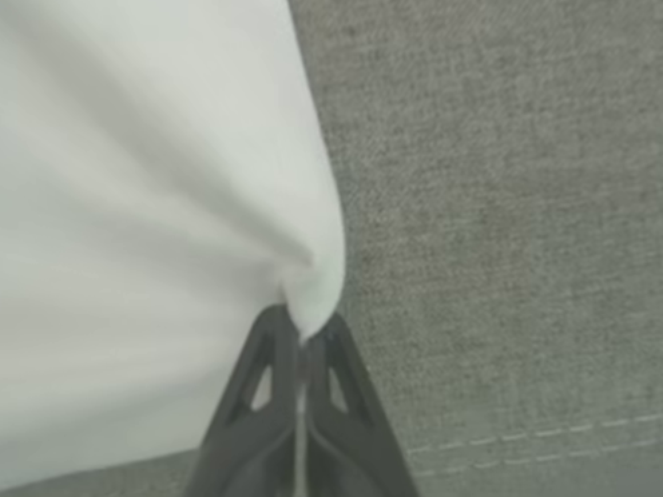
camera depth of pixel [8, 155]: 11.3cm
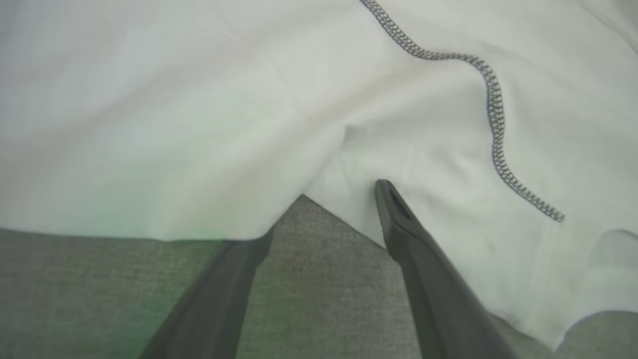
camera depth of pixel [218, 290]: 6.2cm
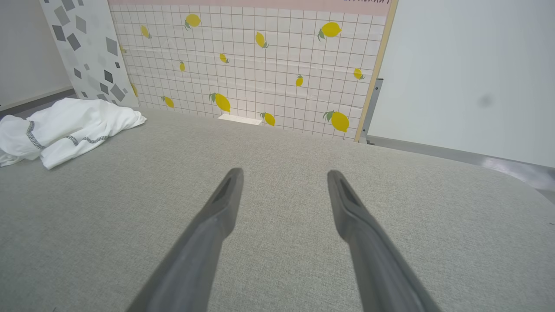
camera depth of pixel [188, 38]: 97.0cm
